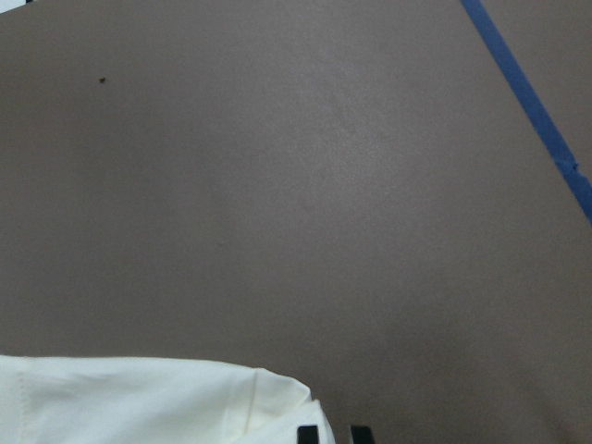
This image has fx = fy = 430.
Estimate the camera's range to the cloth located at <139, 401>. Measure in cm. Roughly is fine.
20

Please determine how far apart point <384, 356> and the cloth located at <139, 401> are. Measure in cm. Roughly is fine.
11

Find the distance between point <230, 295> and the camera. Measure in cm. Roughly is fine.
21

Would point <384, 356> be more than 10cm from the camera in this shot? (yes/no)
yes

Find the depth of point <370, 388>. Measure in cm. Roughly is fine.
19

